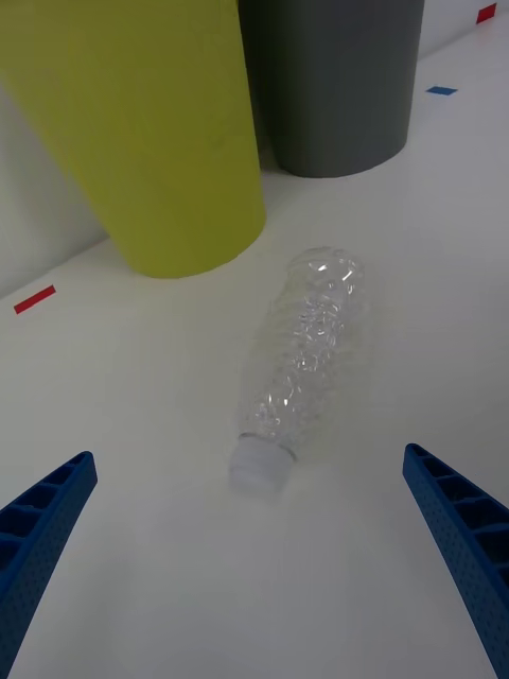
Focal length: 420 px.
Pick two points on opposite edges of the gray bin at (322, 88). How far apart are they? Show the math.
Real size ≈ 16.1 cm
Opposite edges: (255, 88), (413, 88)
Size in pixels = 413 - 255 = 158 px
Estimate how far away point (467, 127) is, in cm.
45.5
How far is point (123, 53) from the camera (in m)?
0.26
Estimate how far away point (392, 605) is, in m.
0.18
